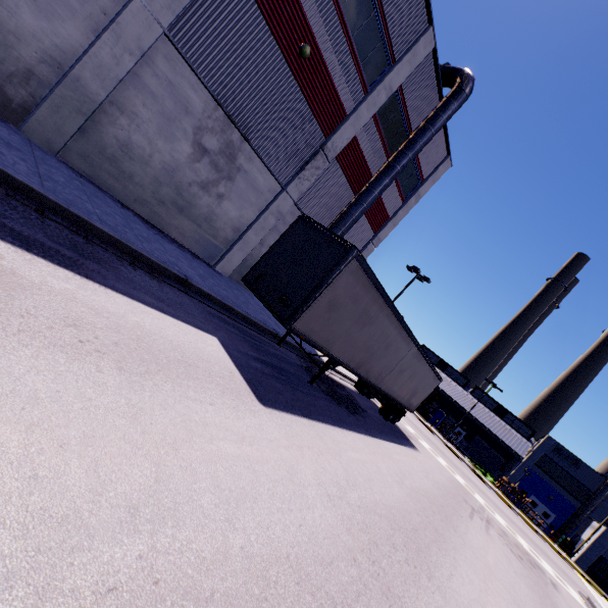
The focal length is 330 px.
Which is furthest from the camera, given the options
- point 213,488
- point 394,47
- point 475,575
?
point 394,47

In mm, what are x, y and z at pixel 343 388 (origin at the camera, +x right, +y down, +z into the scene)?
(1950, 4200, 16569)

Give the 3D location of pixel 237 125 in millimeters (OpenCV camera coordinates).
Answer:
(-2511, -6667, 11984)

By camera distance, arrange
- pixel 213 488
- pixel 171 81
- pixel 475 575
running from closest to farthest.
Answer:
pixel 213 488 < pixel 475 575 < pixel 171 81

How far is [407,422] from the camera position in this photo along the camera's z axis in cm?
2743

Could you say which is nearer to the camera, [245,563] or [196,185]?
[245,563]

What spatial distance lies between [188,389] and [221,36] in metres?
11.4

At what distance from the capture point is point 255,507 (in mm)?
3865

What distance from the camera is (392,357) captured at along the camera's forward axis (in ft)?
45.8

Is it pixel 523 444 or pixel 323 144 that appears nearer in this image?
pixel 323 144

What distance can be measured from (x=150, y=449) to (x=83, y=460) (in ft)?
2.42

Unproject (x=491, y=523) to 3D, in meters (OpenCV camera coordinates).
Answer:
(9.16, 10.76, 16.48)

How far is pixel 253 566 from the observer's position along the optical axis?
3141mm

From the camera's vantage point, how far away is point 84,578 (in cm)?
205

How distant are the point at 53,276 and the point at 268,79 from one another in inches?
438

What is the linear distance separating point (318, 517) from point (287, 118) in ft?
45.0

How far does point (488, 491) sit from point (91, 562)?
127ft

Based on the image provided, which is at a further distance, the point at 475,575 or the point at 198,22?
the point at 198,22

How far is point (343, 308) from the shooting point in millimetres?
9742

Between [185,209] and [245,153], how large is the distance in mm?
3331

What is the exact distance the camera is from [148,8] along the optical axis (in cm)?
875

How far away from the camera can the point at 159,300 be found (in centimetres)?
705

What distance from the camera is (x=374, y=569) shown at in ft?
15.6
